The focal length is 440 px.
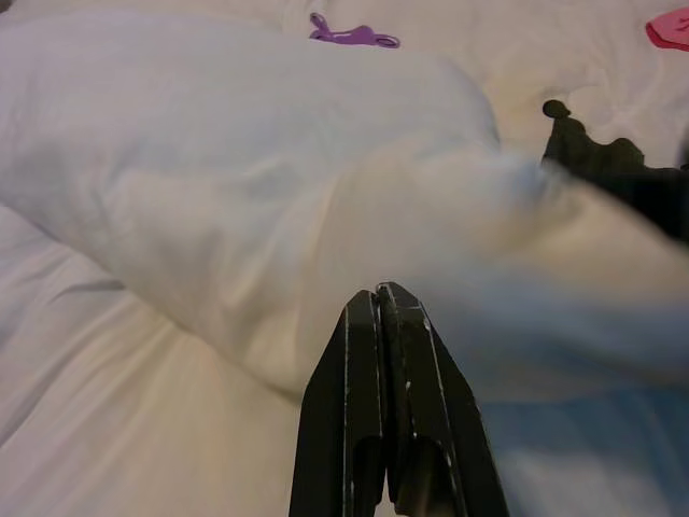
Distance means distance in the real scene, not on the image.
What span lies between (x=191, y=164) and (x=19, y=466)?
0.510 feet

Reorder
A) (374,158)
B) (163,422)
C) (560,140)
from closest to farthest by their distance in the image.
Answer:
(374,158)
(163,422)
(560,140)

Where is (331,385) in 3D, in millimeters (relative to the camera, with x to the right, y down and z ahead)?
(-3, 21, 75)

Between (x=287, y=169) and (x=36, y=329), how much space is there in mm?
156

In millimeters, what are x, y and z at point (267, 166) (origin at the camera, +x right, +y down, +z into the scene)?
(-40, -48, 222)

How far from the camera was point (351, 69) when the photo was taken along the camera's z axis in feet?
0.876

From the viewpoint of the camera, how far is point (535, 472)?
0.532ft

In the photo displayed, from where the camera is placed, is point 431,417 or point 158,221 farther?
point 158,221

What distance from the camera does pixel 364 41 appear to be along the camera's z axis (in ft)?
1.221

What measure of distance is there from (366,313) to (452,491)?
0.037 metres

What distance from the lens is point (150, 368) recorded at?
0.208 m

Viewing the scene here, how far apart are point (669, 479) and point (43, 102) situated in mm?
364

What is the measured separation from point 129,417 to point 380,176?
153 millimetres

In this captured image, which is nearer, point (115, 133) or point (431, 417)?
point (431, 417)

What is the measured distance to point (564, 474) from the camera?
0.162m

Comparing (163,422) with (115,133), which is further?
(115,133)

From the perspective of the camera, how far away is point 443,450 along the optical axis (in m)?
0.064

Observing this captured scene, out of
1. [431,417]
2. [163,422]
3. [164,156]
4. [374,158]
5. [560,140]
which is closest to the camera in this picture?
[431,417]

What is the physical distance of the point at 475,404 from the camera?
0.071 m

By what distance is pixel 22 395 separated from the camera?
20.7 cm

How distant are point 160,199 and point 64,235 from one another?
3.01 inches

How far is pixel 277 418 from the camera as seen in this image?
0.187 metres

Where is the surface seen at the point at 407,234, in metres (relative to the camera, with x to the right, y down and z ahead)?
(0.018, -0.008, 0.134)
